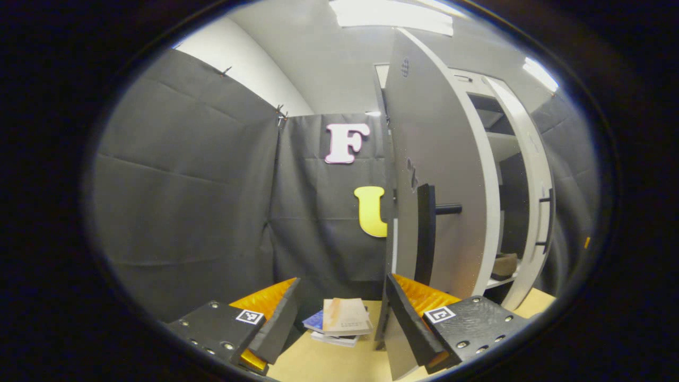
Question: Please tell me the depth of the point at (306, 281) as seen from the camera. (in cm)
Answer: approx. 87.0 cm

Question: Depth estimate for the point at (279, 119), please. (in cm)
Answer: approx. 121.3 cm

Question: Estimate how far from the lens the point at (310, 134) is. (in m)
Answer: approx. 1.114 m

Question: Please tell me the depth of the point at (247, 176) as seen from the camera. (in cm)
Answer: approx. 85.1 cm

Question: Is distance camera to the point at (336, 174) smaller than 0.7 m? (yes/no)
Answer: no

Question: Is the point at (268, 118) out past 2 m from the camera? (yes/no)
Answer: no

